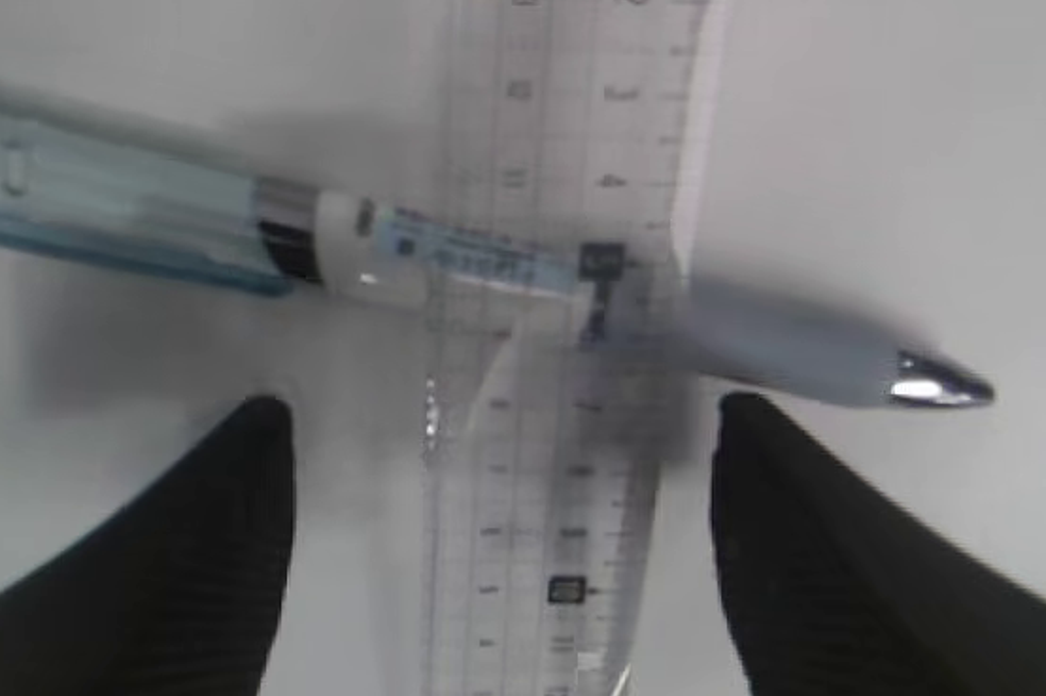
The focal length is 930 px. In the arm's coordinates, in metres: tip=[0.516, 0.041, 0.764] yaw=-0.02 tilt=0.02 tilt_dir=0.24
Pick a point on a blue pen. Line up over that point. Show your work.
Blue pen: pixel (320, 231)
Where the gripper would land: (507, 460)
Offset right in the picture ~ -0.021 m
Offset up in the picture ~ 0.035 m
Picture right, in the arm's axes = (cos(yaw), sin(yaw)) = (cos(-0.02), sin(-0.02)) = (1.000, -0.020)
Picture up, in the arm's axes = (-sin(yaw), cos(yaw)) = (0.020, 1.000)
Move = offset right * picture right + offset up * picture up = -0.021 * (1.000, -0.020) + 0.035 * (0.020, 1.000) = (-0.020, 0.035) m
New position = tip + move = (0.516, 0.041) + (-0.020, 0.035) = (0.496, 0.076) m
Length of the move = sqrt((-0.020)**2 + 0.035**2) = 0.040 m
Lined up before the move (within 0.02 m)? 0.040 >= 0.02, so no
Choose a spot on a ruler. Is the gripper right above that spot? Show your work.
Ruler: pixel (582, 136)
Where the gripper would land: (507, 460)
Offset right in the picture ~ 0.008 m
Offset up in the picture ~ 0.044 m
Picture right, in the arm's axes = (cos(yaw), sin(yaw)) = (cos(-0.02), sin(-0.02)) = (1.000, -0.020)
Picture up, in the arm's axes = (-sin(yaw), cos(yaw)) = (0.020, 1.000)
Move = offset right * picture right + offset up * picture up = 0.008 * (1.000, -0.020) + 0.044 * (0.020, 1.000) = (0.009, 0.044) m
New position = tip + move = (0.516, 0.041) + (0.009, 0.044) = (0.525, 0.085) m
Length of the move = sqrt(0.009**2 + 0.044**2) = 0.045 m
Lined up (within 0.02 m)? 0.045 >= 0.02, so no
